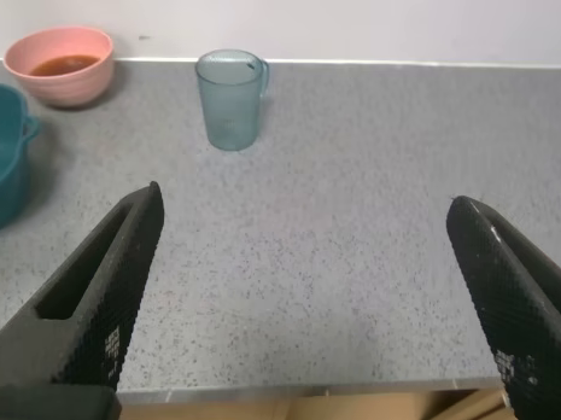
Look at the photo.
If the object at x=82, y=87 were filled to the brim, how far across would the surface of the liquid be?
Roughly 0.138m.

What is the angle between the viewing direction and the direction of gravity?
Roughly 40 deg.

